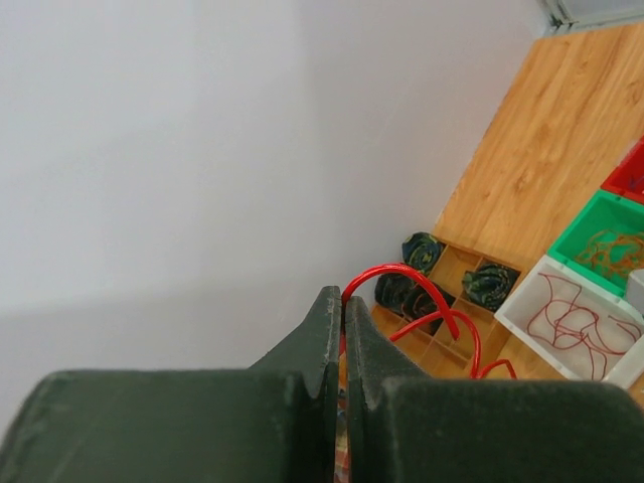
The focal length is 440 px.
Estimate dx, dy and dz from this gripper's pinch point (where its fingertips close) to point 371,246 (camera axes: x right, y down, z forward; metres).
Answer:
(0.092, -0.011, 0.709)

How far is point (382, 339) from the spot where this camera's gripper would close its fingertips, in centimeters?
5.0

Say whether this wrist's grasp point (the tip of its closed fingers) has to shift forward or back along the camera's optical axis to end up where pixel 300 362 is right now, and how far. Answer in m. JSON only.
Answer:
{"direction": "back", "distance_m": 0.064}

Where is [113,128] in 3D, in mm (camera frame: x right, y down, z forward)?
(-281, -153, 600)

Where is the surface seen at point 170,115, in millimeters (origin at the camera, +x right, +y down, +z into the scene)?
(-215, -180, 630)

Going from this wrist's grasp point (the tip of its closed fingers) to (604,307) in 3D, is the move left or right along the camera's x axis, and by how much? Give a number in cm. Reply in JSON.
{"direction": "right", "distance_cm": 39.2}

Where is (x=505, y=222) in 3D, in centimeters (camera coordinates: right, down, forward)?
(34.5, -3.5, 79.5)

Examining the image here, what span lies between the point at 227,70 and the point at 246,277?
0.326 metres

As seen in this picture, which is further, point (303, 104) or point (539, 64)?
point (539, 64)

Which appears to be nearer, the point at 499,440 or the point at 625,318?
the point at 499,440

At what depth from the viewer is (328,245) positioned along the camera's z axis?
809 mm

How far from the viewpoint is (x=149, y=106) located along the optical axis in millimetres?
615

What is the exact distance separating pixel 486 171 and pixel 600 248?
0.327m

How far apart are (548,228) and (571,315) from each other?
163mm

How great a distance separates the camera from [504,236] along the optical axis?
784mm

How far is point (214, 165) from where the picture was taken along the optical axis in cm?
67.6

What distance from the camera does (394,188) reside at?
85.5 centimetres

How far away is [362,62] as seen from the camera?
0.759 metres

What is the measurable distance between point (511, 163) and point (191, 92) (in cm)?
60.6

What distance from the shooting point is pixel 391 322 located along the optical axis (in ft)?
2.781

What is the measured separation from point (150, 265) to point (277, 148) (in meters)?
0.268

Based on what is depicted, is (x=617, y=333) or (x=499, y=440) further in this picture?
(x=617, y=333)

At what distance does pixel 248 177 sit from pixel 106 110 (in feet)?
0.709

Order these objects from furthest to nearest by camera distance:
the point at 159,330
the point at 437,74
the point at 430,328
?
1. the point at 437,74
2. the point at 430,328
3. the point at 159,330

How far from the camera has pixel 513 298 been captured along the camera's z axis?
0.631m

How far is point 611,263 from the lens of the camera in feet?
1.937

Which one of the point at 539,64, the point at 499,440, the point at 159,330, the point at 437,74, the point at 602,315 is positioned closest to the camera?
the point at 499,440
